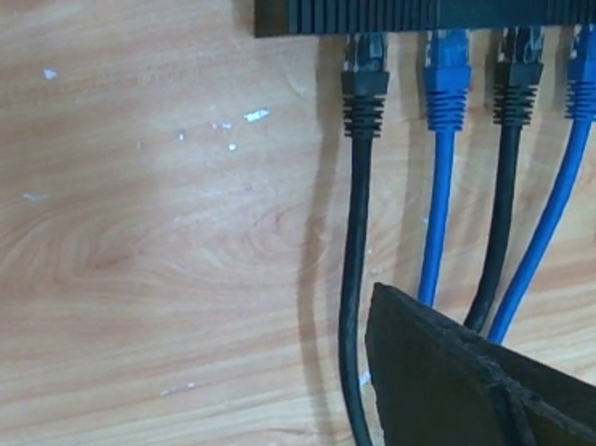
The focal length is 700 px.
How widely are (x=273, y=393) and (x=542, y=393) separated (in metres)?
0.178

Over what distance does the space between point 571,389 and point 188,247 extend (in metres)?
0.157

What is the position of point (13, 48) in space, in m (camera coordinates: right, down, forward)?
(-0.087, -0.054, 0.202)

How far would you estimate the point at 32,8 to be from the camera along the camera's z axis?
0.201 metres

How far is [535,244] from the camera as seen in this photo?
28.0 centimetres

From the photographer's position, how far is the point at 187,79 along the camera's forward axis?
0.737 ft

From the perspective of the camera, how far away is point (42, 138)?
0.211 metres

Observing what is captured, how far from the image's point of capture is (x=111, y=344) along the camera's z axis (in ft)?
0.777

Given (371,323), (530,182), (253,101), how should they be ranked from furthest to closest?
(530,182), (253,101), (371,323)

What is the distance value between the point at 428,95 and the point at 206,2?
0.081 metres

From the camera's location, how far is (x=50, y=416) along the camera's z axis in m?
0.234

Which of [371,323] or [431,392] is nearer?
[431,392]

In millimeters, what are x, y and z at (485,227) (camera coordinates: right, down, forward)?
(70, 1, 282)

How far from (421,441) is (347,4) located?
13.5 centimetres

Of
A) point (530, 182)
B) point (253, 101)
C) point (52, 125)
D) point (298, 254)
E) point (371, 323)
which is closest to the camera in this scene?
point (371, 323)

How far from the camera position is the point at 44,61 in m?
0.206

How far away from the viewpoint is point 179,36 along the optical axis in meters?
0.220

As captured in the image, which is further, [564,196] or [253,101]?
[564,196]

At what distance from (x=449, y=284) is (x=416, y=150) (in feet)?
0.184

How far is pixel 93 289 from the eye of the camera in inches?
9.04

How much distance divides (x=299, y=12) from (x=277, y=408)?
0.147 meters

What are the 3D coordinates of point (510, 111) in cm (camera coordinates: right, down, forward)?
(7.1, -3.8, 25.5)

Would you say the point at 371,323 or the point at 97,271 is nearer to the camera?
the point at 371,323
